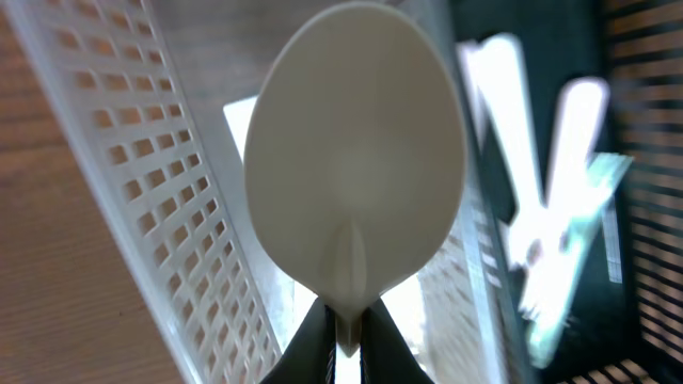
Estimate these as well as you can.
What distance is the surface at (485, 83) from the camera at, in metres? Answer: 0.196 m
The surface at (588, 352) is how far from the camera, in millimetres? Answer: 255 mm
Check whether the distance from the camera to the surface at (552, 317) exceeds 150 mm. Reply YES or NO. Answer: YES
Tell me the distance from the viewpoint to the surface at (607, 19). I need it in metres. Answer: 0.178 m
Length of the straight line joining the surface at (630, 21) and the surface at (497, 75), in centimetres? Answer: 6.2 cm
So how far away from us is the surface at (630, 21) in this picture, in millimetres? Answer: 169 mm
